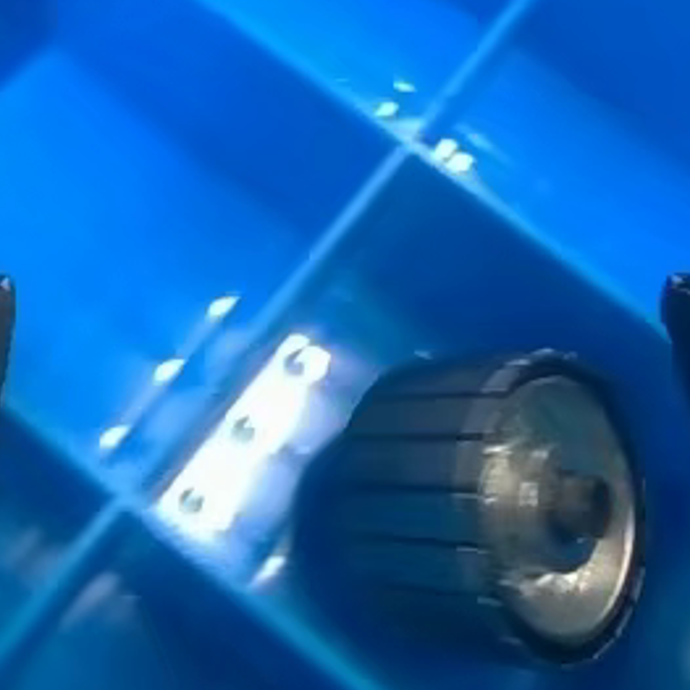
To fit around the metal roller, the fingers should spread 4.0 cm.
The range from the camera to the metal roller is 10.4 cm.
